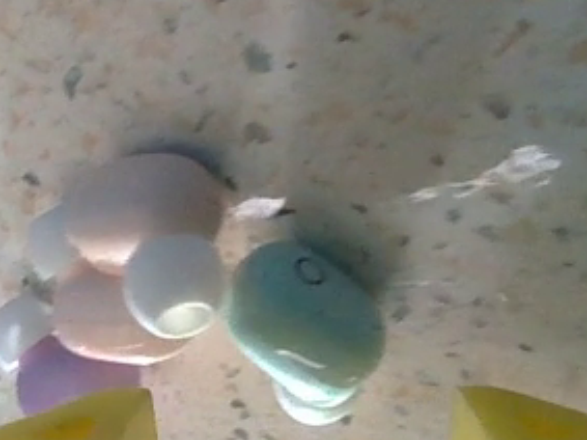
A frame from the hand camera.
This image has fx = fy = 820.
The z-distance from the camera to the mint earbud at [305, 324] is 10 cm.
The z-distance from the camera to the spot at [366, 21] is 9 cm.
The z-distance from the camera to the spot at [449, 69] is 9 cm.
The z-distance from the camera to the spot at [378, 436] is 12 cm.
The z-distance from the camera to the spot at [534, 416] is 8 cm.
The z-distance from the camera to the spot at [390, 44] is 9 cm.
